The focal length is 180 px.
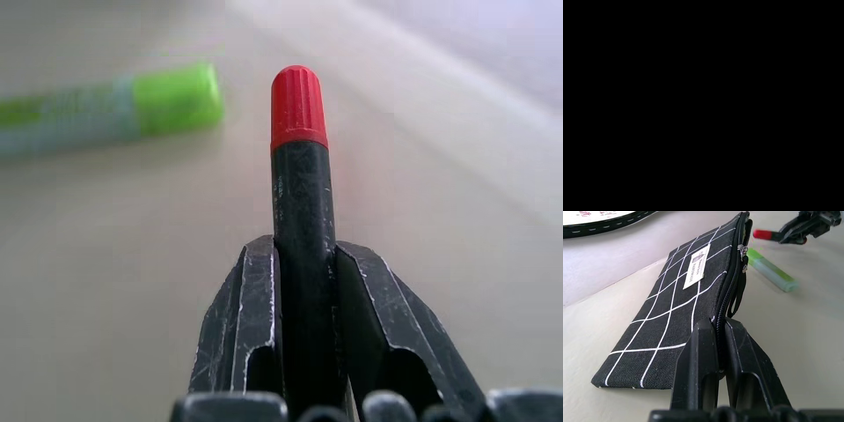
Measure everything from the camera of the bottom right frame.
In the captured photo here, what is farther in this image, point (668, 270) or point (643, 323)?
point (668, 270)

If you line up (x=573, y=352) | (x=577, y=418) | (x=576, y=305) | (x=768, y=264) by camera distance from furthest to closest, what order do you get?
(x=768, y=264) > (x=576, y=305) > (x=573, y=352) > (x=577, y=418)

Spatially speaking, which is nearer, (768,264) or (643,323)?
(643,323)

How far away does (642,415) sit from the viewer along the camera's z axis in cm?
13.3

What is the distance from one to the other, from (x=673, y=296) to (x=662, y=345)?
5.7 centimetres

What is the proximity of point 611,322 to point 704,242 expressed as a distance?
0.435ft

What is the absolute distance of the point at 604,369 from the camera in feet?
0.495

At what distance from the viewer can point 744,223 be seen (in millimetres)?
157

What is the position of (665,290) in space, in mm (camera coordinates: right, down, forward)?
(-42, -29, 198)

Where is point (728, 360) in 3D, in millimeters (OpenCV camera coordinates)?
(10, 18, 74)

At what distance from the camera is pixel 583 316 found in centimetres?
18.9

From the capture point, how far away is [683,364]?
0.216ft

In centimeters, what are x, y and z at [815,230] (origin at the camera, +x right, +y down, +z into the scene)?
(18.6, -14.4, 29.5)

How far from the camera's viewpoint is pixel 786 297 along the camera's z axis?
25.0 cm

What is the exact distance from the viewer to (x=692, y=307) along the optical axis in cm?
13.8

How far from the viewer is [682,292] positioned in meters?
0.166

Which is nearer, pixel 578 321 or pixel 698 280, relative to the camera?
pixel 698 280

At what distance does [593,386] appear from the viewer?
144mm

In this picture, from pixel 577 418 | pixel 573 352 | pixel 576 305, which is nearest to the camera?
pixel 577 418

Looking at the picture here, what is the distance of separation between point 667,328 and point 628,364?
4.2 cm

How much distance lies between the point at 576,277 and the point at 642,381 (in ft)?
0.625

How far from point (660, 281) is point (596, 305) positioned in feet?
0.258

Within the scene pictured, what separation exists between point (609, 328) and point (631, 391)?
0.071 meters
